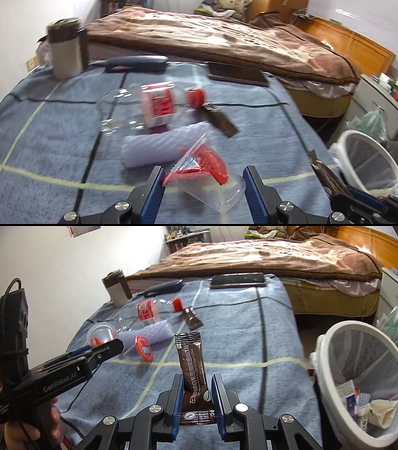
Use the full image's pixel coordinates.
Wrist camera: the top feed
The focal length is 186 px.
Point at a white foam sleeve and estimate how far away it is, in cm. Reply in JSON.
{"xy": [158, 148], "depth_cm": 19.5}
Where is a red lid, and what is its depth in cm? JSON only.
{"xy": [196, 97], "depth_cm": 27.9}
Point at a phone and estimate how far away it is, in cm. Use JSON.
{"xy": [236, 73], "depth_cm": 43.6}
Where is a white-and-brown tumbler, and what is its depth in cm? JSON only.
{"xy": [65, 48], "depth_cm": 28.2}
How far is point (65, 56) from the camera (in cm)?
29.2
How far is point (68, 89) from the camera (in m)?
0.29
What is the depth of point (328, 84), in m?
0.84
